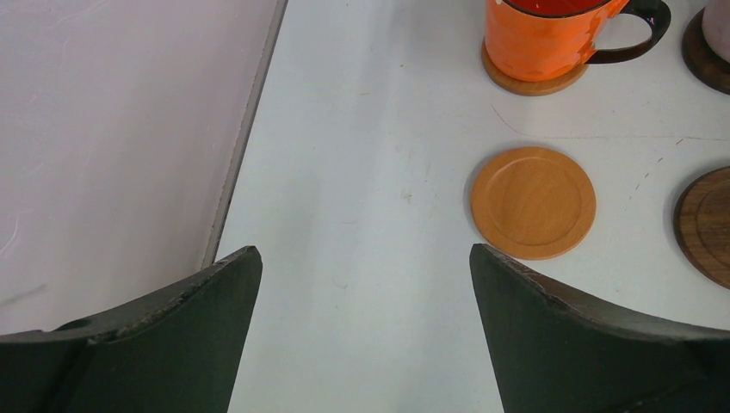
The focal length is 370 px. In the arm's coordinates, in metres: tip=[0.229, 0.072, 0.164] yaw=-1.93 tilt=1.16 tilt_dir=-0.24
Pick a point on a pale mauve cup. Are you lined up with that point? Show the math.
Pale mauve cup: at (710, 19)
Going straight down, the gripper lands at: (419, 281)
Offset right in the image ≈ 0.225 m
Offset up in the image ≈ 0.182 m
Image right, in the arm's axes = (cos(yaw), sin(yaw)) = (cos(-1.93), sin(-1.93)) = (-0.352, -0.936)
Image up, in the arm's axes = (-sin(yaw), cos(yaw)) = (0.936, -0.352)
Move = offset right · image right + offset up · image up = 0.225 · (-0.352, -0.936) + 0.182 · (0.936, -0.352) = (0.091, -0.275) m
Goal = tip + move = (0.229, 0.072) + (0.091, -0.275) = (0.320, -0.203) m
Length of the move = √(0.091² + (-0.275)²) = 0.290 m
Lined up (within 0.02 m)? 0.290 ≥ 0.02, so no
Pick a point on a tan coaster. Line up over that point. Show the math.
Tan coaster: at (533, 195)
Going straight down, the gripper lands at: (419, 281)
Offset right in the image ≈ 0.092 m
Offset up in the image ≈ 0.062 m
Image right, in the arm's axes = (cos(yaw), sin(yaw)) = (cos(-1.93), sin(-1.93)) = (-0.352, -0.936)
Image up, in the arm's axes = (-sin(yaw), cos(yaw)) = (0.936, -0.352)
Move = offset right · image right + offset up · image up = 0.092 · (-0.352, -0.936) + 0.062 · (0.936, -0.352) = (0.026, -0.108) m
Goal = tip + move = (0.229, 0.072) + (0.026, -0.108) = (0.255, -0.036) m
Length of the move = √(0.026² + (-0.108)²) = 0.111 m
Lined up before moving (within 0.02 m)? 0.111 ≥ 0.02, so no
